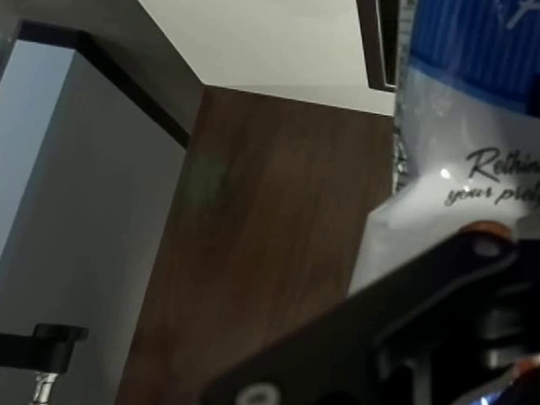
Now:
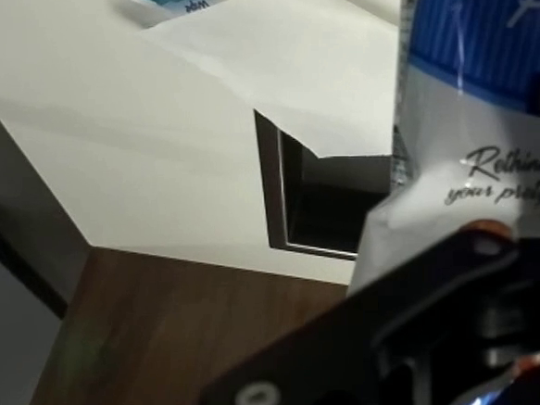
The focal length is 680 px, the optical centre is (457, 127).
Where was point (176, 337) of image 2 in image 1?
[287, 170]
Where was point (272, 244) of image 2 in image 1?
[372, 85]
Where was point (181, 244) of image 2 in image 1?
[285, 84]
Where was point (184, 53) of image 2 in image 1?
out of view
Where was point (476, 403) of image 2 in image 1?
moved
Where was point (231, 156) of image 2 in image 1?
out of view
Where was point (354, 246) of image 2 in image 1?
hidden
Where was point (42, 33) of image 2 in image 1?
out of view
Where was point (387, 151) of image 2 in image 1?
out of view
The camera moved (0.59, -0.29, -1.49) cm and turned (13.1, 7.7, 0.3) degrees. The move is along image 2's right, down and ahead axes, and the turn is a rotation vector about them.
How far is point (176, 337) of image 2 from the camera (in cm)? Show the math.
Match in image 1: (287, 170)
Lens distortion: small
Without the rotation = (287, 170) rotated by (-13.1, -7.7, -0.3) degrees = (176, 339)
Parallax in y = 339 − 337 = 2 px, too small to triangulate
Depth by eye ≈ 75.8 cm
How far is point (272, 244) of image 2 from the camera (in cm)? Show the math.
Match in image 1: (372, 85)
Lens distortion: small
Without the rotation = (372, 85) rotated by (-13.1, -7.7, -0.3) degrees = (275, 244)
Parallax in x = 275 − 272 = 3 px, too small to triangulate
Depth by eye ≈ 71.6 cm
